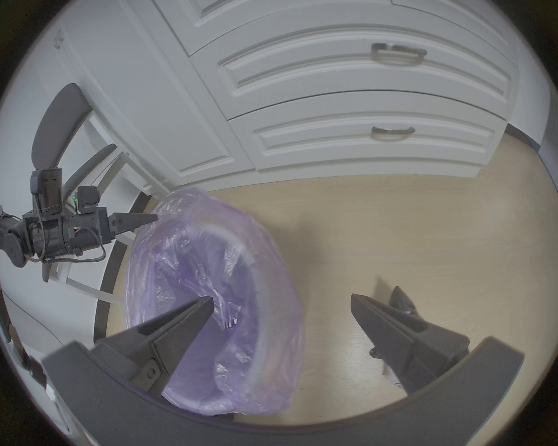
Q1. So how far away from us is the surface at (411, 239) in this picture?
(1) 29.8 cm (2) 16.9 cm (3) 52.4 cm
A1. 1

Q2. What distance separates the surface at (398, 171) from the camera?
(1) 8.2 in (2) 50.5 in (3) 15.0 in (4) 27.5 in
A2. 3

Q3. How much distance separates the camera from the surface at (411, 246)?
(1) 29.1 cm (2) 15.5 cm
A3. 1

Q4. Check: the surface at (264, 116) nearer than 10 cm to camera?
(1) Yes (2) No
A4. 2

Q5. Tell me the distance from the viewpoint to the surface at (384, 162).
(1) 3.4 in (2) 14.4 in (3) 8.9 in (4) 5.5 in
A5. 2

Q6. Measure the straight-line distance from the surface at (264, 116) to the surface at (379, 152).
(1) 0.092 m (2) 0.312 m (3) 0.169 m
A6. 2

